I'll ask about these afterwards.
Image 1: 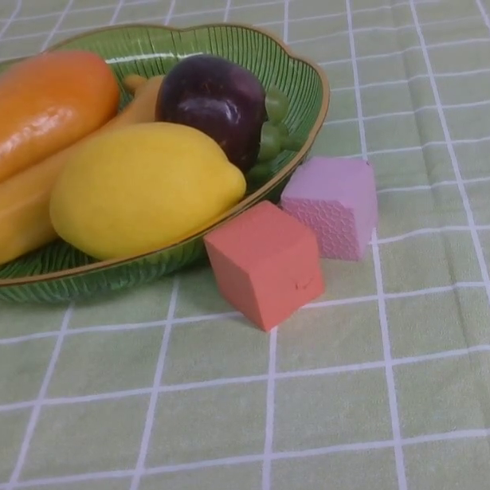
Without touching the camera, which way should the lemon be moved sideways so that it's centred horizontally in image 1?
Right
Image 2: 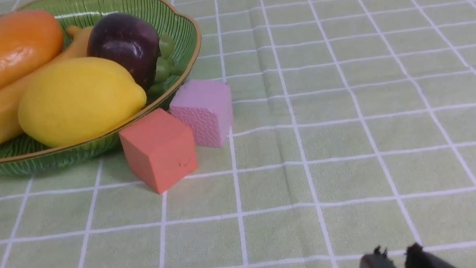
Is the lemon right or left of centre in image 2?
Left
